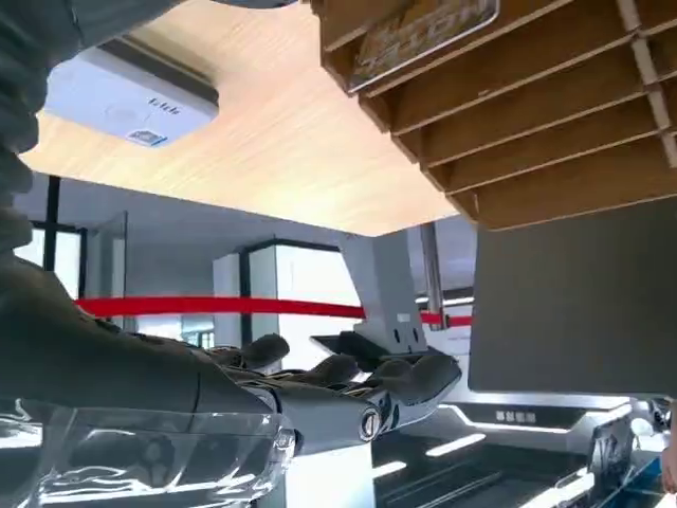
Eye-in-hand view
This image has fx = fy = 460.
Input: How far from the camera would you say the printed card @ (421, 28) is?
Output: about 148 millimetres
Input: How far away does the sensor @ (131, 97) sit from the point where this was shot?
Output: about 305 millimetres
Input: Measured from the camera, is pixel (654, 387) farther than the box @ (569, 118)?
Output: yes
Input: Tell me the distance from the viewpoint to pixel (260, 245).
Output: about 3977 millimetres
Input: I'd like to know the distance between the box @ (569, 118) and the sensor @ (131, 97).
Output: about 266 millimetres
Input: Find how much deeper pixel (569, 485) is than pixel (300, 355) in this image.
Output: about 818 millimetres
Input: What is the distance between the camera and pixel (260, 279)?
Output: about 3953 millimetres
Input: Depth of pixel (270, 173) from the viewer?
Output: about 523 millimetres
